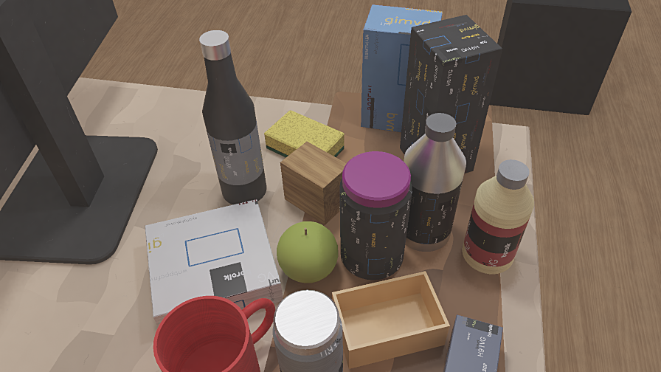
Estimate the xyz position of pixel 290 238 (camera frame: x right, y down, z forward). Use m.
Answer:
(-0.044, 0.057, 0.602)

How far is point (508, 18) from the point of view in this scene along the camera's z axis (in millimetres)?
1856

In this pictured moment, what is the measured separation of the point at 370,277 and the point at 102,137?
1.479ft

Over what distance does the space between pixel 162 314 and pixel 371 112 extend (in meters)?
0.40

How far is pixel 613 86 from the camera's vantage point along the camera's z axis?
7.185 ft

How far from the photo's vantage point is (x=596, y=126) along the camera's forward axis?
2030 millimetres

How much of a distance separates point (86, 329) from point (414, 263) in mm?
374

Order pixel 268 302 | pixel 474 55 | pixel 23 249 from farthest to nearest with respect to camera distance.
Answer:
pixel 23 249 > pixel 474 55 > pixel 268 302

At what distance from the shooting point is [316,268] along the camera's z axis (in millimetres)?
595

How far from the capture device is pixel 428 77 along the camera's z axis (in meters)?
0.64

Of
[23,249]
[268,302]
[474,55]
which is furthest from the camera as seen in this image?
[23,249]

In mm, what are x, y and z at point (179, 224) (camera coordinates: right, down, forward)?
(-178, 46, 650)

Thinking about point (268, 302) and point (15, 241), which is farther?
point (15, 241)

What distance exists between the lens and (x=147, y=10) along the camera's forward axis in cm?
267.6

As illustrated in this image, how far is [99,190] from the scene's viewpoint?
729mm

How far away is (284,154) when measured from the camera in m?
0.77

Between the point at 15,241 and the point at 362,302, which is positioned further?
the point at 15,241

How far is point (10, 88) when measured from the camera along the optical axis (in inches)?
22.53

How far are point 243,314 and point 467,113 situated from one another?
0.36m

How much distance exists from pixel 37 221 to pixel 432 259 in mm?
495

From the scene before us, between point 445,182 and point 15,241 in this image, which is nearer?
point 445,182

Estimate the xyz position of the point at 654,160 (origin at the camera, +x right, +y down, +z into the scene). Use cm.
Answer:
(112.3, -8.8, 190.4)

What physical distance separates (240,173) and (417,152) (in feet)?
0.74
